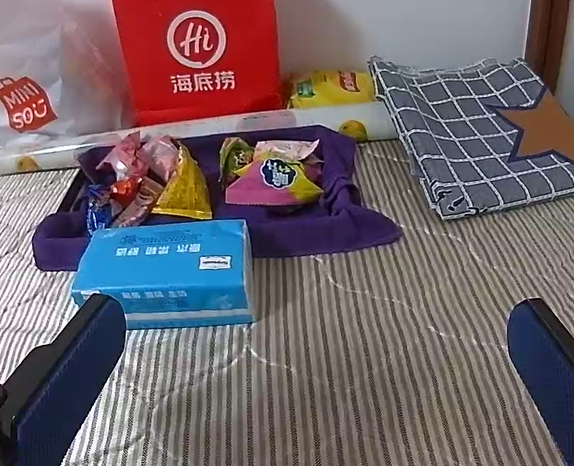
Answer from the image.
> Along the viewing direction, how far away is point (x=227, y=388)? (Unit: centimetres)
34.3 centimetres from the camera.
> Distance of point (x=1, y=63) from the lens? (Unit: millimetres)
About 516 millimetres.
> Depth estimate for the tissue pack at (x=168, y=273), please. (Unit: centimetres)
Maybe 36.5 centimetres.
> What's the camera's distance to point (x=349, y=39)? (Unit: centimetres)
The depth is 68.4 centimetres.
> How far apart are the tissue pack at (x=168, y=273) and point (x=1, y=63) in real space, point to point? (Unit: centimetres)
About 43.6 centimetres.
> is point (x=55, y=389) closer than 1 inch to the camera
no
